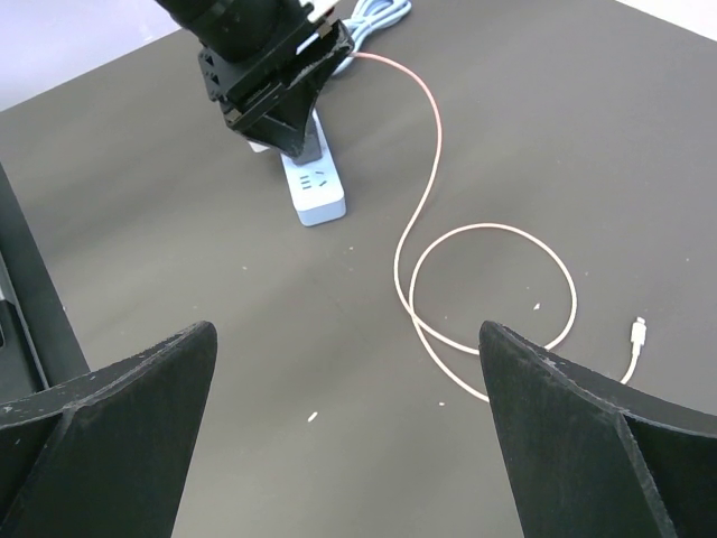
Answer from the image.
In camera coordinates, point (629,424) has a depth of 0.07 m.
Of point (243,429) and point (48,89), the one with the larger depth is point (48,89).
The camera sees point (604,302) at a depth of 0.33 m.
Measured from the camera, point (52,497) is 0.07 m away.
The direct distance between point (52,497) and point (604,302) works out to 0.35 m.
